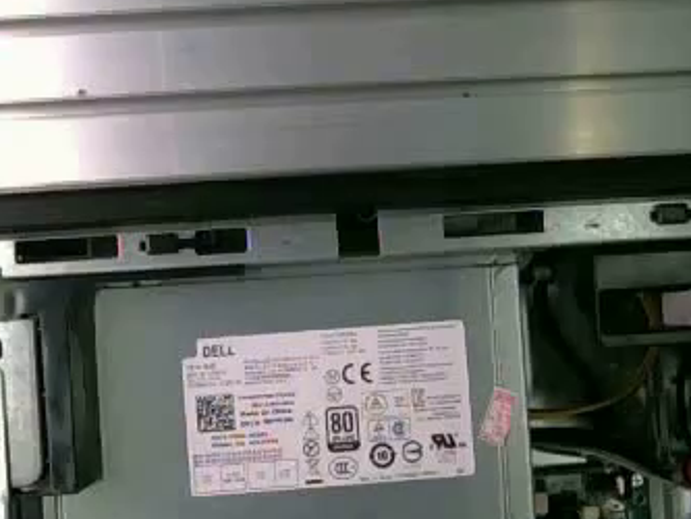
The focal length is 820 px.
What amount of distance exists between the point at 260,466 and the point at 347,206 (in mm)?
73

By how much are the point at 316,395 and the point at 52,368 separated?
0.069 m

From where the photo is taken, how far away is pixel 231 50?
0.390m

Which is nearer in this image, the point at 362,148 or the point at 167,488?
the point at 167,488

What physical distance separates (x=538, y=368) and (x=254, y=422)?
0.643ft

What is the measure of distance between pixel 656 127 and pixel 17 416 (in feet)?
1.049

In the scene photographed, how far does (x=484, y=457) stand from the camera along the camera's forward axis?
0.730ft

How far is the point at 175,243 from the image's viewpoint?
0.211 metres

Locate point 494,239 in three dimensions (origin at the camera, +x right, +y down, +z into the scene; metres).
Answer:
(0.039, -0.005, 0.218)

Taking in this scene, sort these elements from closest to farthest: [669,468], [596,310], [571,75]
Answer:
1. [596,310]
2. [669,468]
3. [571,75]

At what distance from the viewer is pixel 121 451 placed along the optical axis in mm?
216

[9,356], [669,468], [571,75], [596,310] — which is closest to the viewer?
[9,356]

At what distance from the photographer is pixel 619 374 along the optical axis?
0.378 meters

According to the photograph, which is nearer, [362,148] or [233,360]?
[233,360]

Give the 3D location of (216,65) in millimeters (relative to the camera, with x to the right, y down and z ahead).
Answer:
(-61, -91, 389)

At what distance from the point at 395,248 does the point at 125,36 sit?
0.755 feet

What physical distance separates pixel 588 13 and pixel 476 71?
6.1cm

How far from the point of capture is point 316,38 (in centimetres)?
39.3

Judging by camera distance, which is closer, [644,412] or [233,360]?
[233,360]

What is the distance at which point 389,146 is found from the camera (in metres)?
0.391

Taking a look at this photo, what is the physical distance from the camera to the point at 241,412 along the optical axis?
219mm

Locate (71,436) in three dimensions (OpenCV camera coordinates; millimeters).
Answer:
(-71, 46, 206)

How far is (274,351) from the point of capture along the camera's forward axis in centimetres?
22.1
